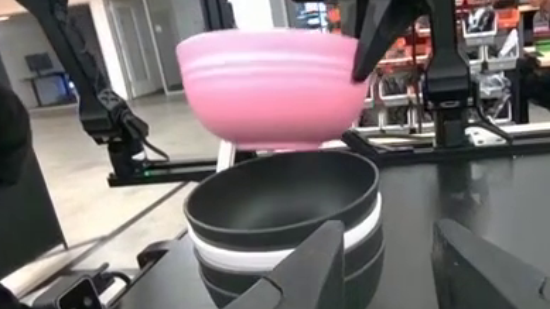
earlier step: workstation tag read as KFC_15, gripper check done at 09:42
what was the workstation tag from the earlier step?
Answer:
the workstation tag was KFC_15.
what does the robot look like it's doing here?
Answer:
it looks like it's stacking bowls on top of each other.
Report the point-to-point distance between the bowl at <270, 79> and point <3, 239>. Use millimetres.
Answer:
2535 mm
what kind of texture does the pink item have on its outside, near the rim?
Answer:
it has horizontal ridges running around it just below the rim.
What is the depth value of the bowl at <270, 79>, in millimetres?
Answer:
295 mm
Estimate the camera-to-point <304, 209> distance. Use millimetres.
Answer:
425 mm
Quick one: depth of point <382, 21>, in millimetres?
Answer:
309 mm
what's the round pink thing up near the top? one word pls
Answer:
bowl
